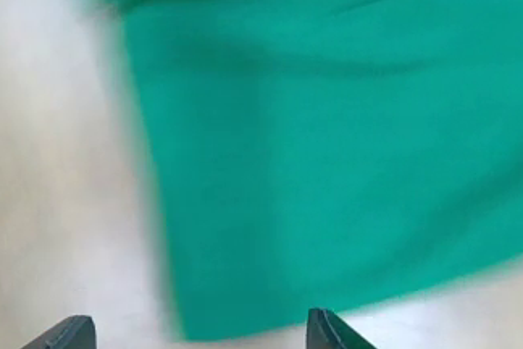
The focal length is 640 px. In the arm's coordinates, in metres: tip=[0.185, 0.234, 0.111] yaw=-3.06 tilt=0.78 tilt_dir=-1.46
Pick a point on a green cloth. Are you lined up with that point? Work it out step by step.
Green cloth: pixel (399, 52)
Where the gripper would land if it went straight down: (213, 277)
Gap right in the picture ≈ 0.062 m
Gap up in the picture ≈ 0.075 m
Picture right, in the arm's axes = (cos(yaw), sin(yaw)) = (cos(-3.06), sin(-3.06)) = (-0.997, -0.082)
Picture up, in the arm's axes = (-sin(yaw), cos(yaw)) = (0.082, -0.997)
Move = gap right × picture right + gap up × picture up = 0.062 × (-0.997, -0.082) + 0.075 × (0.082, -0.997) = (-0.056, -0.080) m
Target = tip + move = (0.185, 0.234) + (-0.056, -0.080) = (0.129, 0.154) m
Distance to move = √((-0.056)² + (-0.080)²) = 0.098 m
Lined up (within 0.02 m)? 0.098 ≥ 0.02, so no
